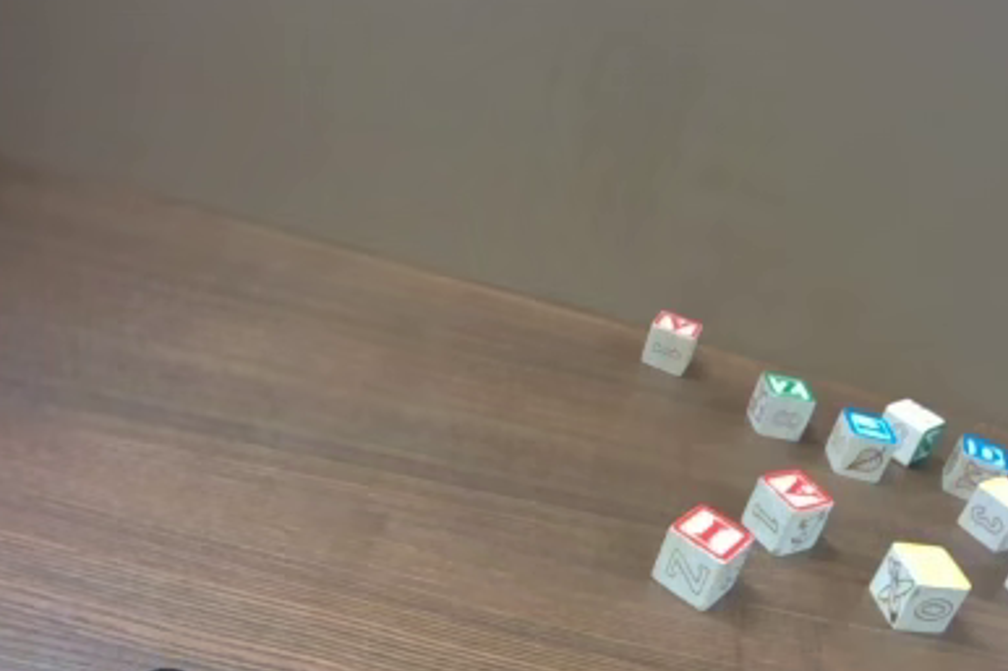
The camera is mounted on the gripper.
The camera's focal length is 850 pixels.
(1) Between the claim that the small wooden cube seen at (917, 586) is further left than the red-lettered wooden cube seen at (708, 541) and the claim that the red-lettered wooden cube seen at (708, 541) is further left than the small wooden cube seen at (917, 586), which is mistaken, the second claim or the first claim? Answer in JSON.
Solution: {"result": "the first claim"}
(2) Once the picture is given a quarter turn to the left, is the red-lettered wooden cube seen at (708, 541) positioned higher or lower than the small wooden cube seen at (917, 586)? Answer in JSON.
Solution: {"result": "lower"}
